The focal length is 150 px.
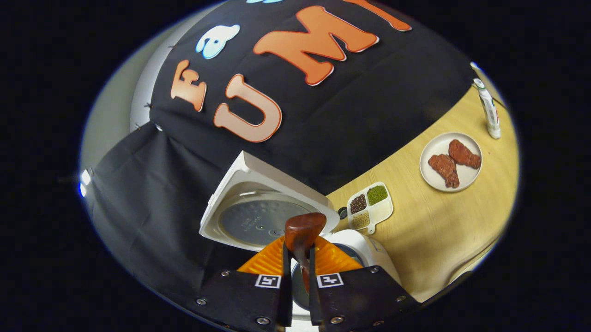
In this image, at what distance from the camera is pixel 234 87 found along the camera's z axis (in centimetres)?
48.2

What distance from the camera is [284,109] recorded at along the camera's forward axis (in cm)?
53.2

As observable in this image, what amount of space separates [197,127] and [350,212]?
91.2 cm

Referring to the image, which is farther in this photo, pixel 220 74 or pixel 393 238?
pixel 220 74

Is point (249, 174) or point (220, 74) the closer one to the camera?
point (249, 174)

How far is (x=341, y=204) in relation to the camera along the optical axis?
0.585m

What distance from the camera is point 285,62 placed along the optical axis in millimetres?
385

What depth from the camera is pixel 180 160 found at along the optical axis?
699 millimetres

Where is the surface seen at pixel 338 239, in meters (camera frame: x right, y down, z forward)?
(0.087, 0.166, 0.266)

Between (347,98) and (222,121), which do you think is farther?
(222,121)

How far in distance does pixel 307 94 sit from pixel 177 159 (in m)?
0.838

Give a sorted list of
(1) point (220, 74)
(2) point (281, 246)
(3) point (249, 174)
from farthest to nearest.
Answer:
1. (1) point (220, 74)
2. (3) point (249, 174)
3. (2) point (281, 246)

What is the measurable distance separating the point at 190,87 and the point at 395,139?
1.016 meters

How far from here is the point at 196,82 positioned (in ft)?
1.539

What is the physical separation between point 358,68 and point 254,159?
48.9 centimetres

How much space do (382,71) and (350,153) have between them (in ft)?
1.406

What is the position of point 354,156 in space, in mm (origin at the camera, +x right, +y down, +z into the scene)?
(263, -63, 631)

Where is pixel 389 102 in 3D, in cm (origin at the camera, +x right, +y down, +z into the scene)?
(34.1, -27.8, 41.1)

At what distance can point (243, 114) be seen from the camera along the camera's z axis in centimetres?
58.0

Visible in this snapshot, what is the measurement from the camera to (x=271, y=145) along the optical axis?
2.242ft

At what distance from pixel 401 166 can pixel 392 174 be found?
0.048 meters

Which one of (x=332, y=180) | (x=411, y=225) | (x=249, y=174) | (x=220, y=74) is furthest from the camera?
(x=332, y=180)

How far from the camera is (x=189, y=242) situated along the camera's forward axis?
18.22 inches
